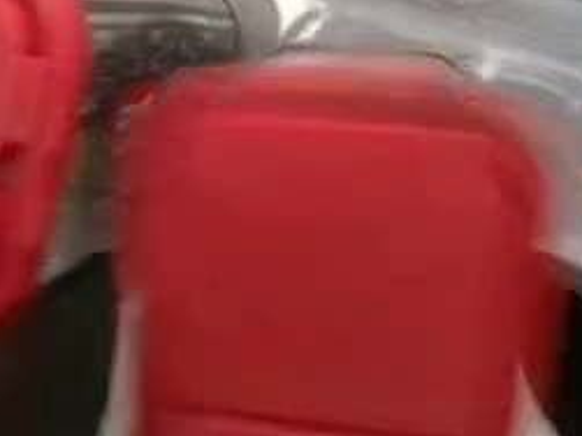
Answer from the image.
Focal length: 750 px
I need to know if point <263, 84> is closer than 21 cm to the camera.
A) No B) Yes
Answer: B
depth of point <529, 233>
A) 8.5 cm B) 15.5 cm C) 28.1 cm D) 4.7 cm
Answer: A
What's the distance to point <63, 135> from the camera position?
A) 22.5 cm B) 14.2 cm C) 9.0 cm
Answer: C
How far does the camera sit from point <237, 413>?
A) 14.8 cm B) 9.4 cm
Answer: B
Guess how far point <432, 369> is from the lens.
A) 9.1 cm B) 4.2 cm
Answer: A
how far between point <527, 207> and point <237, 413>
A) 4.2 cm B) 0.4 cm C) 0.9 cm D) 1.9 cm
Answer: A
How far is it from point <263, 84> over to point <576, 372>?
A) 0.6 cm B) 5.0 cm C) 1.3 cm D) 2.5 cm
Answer: B
